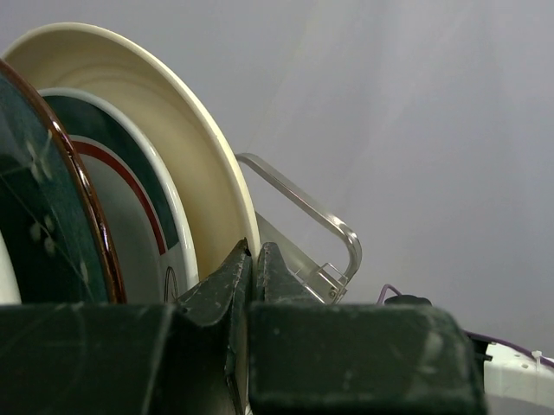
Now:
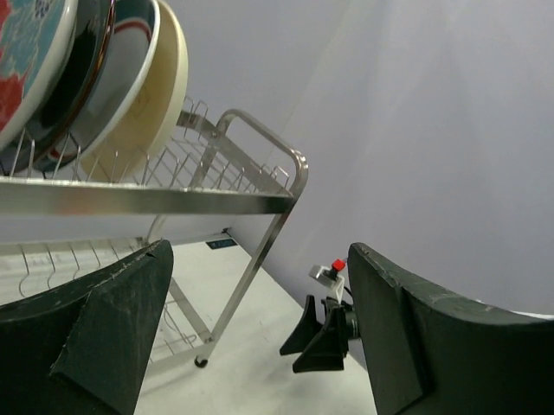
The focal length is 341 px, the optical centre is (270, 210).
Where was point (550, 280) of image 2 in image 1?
out of view
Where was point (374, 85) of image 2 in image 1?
[385, 56]
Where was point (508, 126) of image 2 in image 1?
[552, 116]
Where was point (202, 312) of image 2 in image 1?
hidden
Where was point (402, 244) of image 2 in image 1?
[417, 244]
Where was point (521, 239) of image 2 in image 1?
[552, 241]
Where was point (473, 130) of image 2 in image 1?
[507, 120]
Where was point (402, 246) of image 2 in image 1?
[417, 246]
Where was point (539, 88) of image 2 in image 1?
out of view
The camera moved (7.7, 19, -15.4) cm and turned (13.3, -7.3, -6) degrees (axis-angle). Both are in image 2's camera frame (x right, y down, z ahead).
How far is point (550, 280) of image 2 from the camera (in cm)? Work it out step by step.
In image 1: out of view, so can't triangulate
Depth ~ 64.6 cm
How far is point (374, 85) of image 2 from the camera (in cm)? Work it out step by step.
In image 1: (385, 56)
Lens distortion: small
Without the rotation = (385, 56) rotated by (-13.3, 7.3, 6) degrees = (437, 153)
Disparity in y = 153 - 85 = 68 px
Pixels from centre = 153 - 210 = -57 px
Depth = (focal length * move down - pixels from centre * move ahead) / disparity = (341 * 19 - (-57) * (-15.4)) / 68 = (6479 - 877.8) / 68 = 5601.2 / 68 = 82.4 cm
